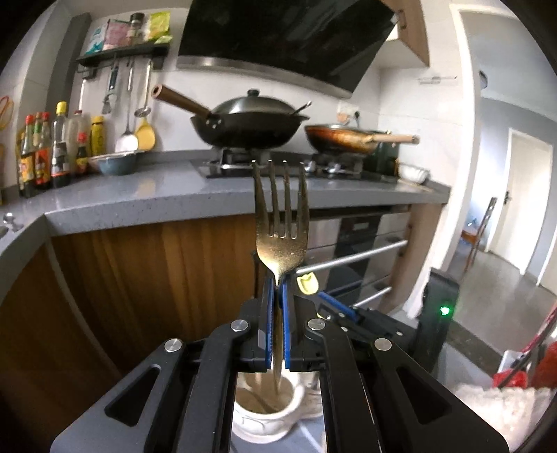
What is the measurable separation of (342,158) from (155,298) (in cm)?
77.2

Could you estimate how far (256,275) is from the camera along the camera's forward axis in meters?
0.458

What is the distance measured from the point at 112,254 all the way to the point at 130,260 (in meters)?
0.039

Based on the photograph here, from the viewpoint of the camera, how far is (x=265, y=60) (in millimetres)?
698

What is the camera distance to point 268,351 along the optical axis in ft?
0.231

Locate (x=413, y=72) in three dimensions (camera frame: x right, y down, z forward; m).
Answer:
(0.833, -0.974, 0.851)

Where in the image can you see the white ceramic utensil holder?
[264, 415]

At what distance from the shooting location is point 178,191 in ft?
1.082

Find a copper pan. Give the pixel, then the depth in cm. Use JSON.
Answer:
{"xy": [345, 139], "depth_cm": 68.8}

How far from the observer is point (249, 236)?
1.439 ft

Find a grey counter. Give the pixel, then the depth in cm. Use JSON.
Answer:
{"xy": [139, 199], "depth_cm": 28.2}

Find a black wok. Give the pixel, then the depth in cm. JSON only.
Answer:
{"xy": [249, 122], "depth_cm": 49.9}

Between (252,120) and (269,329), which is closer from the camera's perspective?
(269,329)

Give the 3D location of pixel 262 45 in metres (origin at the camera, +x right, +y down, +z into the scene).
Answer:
(-0.066, -0.744, 0.627)

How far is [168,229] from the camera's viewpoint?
1.148ft

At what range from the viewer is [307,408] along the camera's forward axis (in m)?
0.207

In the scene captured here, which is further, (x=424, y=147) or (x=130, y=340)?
(x=424, y=147)

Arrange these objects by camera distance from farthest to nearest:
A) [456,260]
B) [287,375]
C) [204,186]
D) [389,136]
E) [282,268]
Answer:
[456,260] → [389,136] → [204,186] → [287,375] → [282,268]

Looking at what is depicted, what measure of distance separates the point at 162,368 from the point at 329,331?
0.063m

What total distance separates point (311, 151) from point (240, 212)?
0.829m

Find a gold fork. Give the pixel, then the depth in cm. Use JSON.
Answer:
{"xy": [281, 251], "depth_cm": 12.7}

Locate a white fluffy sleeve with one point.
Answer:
(494, 411)

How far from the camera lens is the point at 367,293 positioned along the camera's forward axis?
0.797 m
